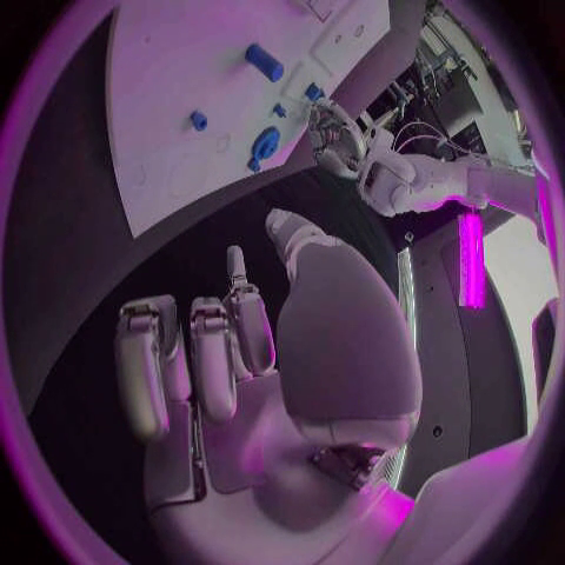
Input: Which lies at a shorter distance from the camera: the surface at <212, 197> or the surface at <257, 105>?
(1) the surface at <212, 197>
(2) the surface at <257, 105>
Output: 2
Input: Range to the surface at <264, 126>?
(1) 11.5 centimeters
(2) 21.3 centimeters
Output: 2
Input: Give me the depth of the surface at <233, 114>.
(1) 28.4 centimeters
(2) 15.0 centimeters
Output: 2
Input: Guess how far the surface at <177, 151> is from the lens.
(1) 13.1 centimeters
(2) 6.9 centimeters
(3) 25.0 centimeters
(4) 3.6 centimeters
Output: 1
